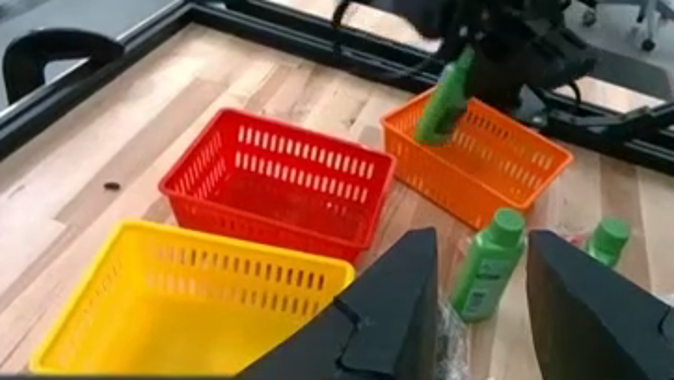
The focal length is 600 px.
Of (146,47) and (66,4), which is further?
(66,4)

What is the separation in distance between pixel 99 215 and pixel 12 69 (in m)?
0.197

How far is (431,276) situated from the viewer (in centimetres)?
8.6

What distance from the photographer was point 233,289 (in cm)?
42.1

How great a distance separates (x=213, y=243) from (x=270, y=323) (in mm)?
70

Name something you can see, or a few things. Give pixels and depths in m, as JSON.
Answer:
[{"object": "basket", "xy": [507, 166], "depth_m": 0.572}]

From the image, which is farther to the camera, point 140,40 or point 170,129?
point 140,40

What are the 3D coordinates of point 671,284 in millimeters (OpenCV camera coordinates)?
(298, 85, 504)

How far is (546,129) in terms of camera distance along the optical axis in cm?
65.6

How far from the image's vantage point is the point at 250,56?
68.8 cm

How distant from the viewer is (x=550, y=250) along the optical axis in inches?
3.61

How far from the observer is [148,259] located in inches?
16.29

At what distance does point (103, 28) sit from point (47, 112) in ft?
6.224

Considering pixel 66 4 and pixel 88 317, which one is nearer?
pixel 88 317

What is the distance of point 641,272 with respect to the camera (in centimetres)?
51.0

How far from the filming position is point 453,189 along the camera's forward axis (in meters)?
0.514

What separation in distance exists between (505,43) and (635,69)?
262.6cm

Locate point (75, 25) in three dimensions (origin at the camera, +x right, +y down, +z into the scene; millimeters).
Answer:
(-921, -592, 2282)
